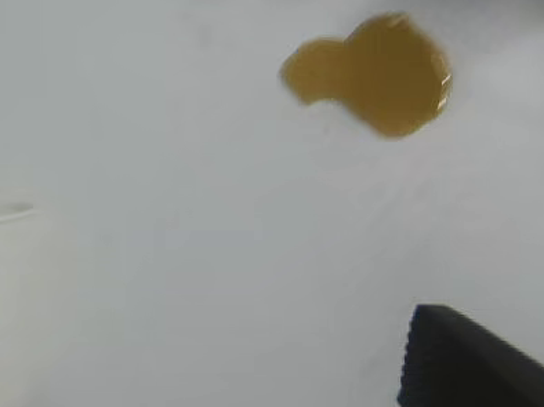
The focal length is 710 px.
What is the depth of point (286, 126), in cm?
33.9
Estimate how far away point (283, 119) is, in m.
0.34
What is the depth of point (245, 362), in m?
0.35
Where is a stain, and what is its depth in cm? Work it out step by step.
Position in the image: (388, 71)
Edge pixels: (351, 33), (390, 136)
Span in the image = √((390 − 351)² + (136 − 33)²) = 110 px
Physical span ≈ 5.2 cm
Distance from the camera = focal length × physical span ÷ span in the image = 710 × 5.2 ÷ 110 = 33.6 cm
